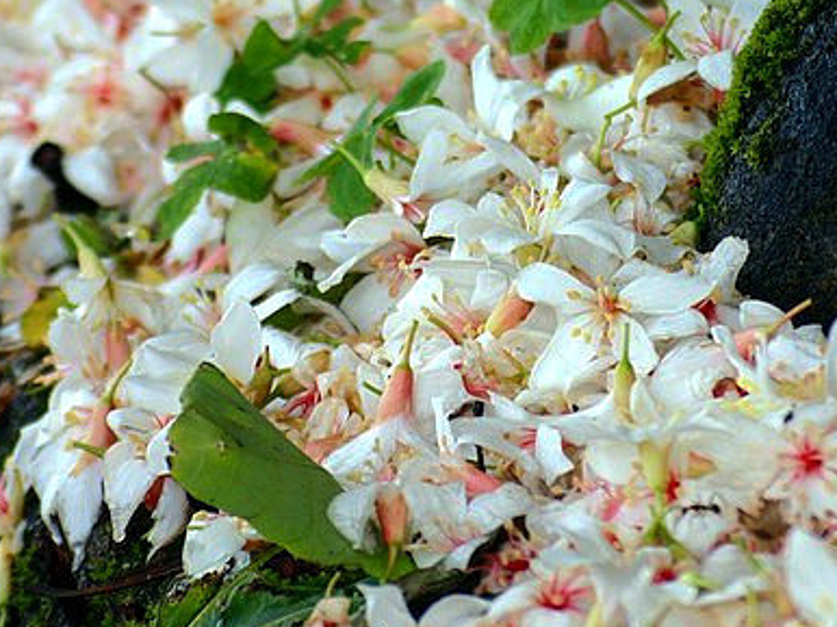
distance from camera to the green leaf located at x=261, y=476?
52.6 cm
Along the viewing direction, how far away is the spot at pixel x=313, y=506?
52.5 cm
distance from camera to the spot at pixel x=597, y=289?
54.5 cm
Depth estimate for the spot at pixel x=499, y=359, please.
55.4 cm
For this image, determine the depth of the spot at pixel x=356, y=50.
62.5 cm
